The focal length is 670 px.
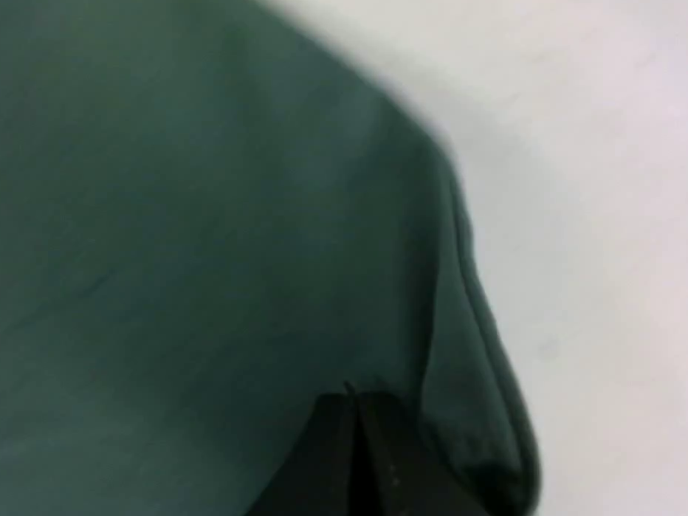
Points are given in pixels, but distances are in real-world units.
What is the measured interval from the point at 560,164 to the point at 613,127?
0.043 feet

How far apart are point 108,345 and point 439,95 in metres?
0.083

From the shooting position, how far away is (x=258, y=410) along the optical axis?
131mm

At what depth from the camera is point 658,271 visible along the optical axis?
12.9cm

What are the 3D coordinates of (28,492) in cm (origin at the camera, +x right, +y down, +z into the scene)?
(-6.1, 4.6, 12.9)

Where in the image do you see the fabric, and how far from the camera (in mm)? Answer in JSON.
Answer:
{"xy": [105, 250], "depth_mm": 135}

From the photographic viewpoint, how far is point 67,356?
0.433ft

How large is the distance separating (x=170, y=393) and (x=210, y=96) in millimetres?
61

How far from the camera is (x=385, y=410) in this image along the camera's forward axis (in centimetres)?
10.6

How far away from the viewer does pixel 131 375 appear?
13.2 cm

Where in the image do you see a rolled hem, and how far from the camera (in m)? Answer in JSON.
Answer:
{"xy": [482, 345], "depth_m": 0.128}

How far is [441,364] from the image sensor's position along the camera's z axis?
128 mm

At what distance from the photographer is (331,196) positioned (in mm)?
134

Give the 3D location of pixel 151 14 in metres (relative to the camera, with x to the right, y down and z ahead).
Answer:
(-0.040, -0.051, 0.140)

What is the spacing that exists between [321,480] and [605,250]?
0.076 meters

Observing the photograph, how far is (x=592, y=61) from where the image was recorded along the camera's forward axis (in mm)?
137
